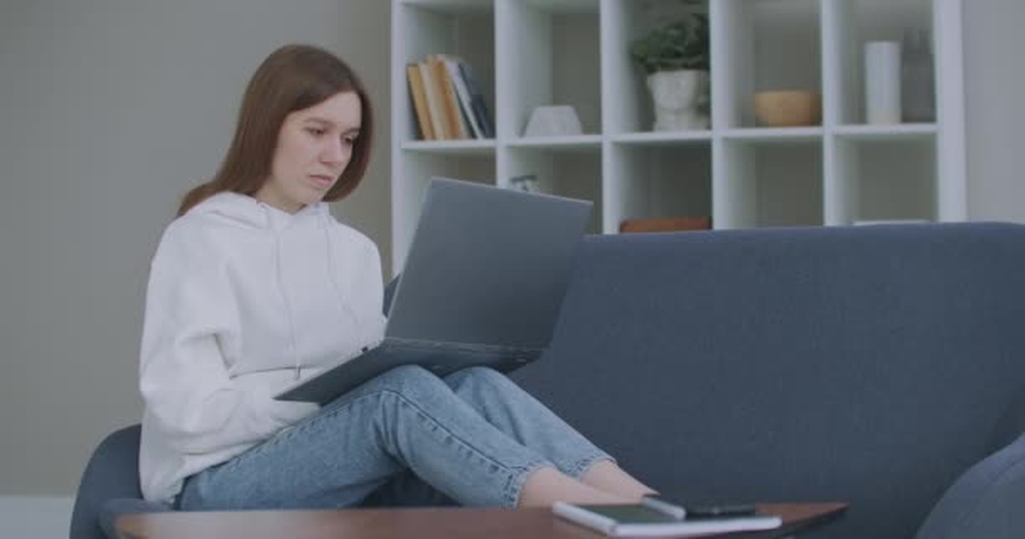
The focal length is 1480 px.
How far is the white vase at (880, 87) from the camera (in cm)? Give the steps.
Edge pixels: (882, 40), (882, 124)
Actual span ~ 19.9 cm
Span in the image = 124 - 40 = 84 px
Distance = focal length * actual span / span in the image = 1480 * 19.9 / 84 = 350.6 cm
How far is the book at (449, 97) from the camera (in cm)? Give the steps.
Edge pixels: (438, 54), (459, 139)
Actual span ~ 23.2 cm
Span in the image = sqrt((459 - 438)**2 + (139 - 54)**2) = 88 px
Distance = focal length * actual span / span in the image = 1480 * 23.2 / 88 = 390.2 cm
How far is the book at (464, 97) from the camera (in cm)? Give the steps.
Edge pixels: (454, 56), (482, 138)
Actual span ~ 22.9 cm
Span in the image = sqrt((482 - 454)**2 + (138 - 56)**2) = 87 px
Distance = focal length * actual span / span in the image = 1480 * 22.9 / 87 = 389.6 cm
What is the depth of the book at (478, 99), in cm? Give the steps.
Edge pixels: (462, 60), (488, 137)
Actual span ~ 21.7 cm
Span in the image = sqrt((488 - 462)**2 + (137 - 60)**2) = 81 px
Distance = focal length * actual span / span in the image = 1480 * 21.7 / 81 = 396.5 cm
